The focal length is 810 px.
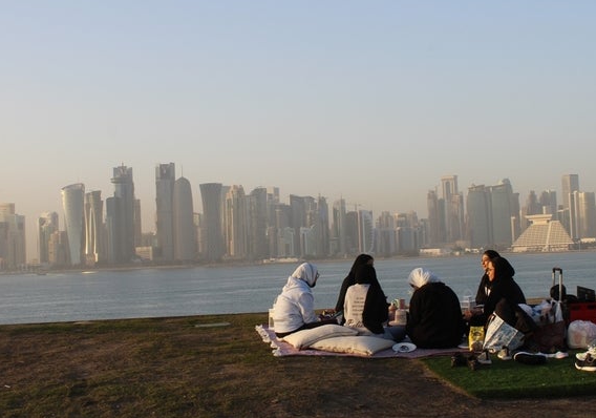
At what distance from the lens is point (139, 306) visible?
59.5 meters

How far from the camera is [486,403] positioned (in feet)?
23.9

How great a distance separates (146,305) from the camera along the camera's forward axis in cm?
5993

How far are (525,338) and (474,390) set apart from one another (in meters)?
2.02

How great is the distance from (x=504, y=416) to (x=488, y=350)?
7.85 feet

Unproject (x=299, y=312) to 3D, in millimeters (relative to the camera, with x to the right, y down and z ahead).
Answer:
(19, 1362, 10679)

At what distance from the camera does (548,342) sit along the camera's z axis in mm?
9434

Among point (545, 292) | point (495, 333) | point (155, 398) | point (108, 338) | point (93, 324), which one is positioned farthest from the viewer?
point (545, 292)

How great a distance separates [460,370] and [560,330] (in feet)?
5.65

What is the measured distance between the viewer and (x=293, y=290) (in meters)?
10.8

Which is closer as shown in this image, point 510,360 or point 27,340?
point 510,360

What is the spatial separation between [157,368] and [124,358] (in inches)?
36.2

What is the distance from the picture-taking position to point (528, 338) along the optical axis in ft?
30.8

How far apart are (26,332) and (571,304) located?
8.57m

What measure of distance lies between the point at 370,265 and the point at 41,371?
4320 millimetres

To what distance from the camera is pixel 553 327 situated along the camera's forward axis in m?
9.53

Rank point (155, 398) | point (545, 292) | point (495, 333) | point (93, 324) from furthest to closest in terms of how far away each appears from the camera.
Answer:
point (545, 292)
point (93, 324)
point (495, 333)
point (155, 398)

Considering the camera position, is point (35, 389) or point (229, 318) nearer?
point (35, 389)

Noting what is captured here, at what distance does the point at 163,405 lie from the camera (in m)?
7.39

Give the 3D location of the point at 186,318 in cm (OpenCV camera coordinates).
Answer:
(-209, 205, 1513)

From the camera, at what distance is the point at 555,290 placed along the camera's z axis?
33.9ft

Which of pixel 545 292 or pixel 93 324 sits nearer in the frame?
pixel 93 324

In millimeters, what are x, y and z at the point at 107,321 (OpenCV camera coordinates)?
(-3520, 2086, 14888)
